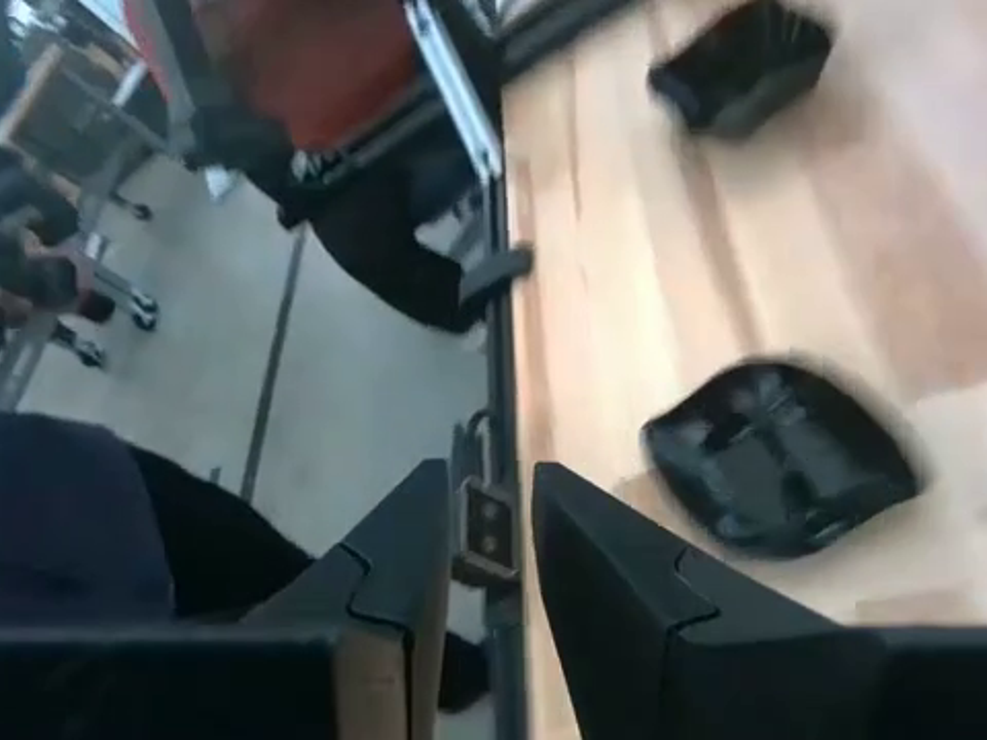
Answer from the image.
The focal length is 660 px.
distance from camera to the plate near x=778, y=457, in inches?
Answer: 11.2
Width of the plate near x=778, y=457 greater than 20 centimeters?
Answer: Nope
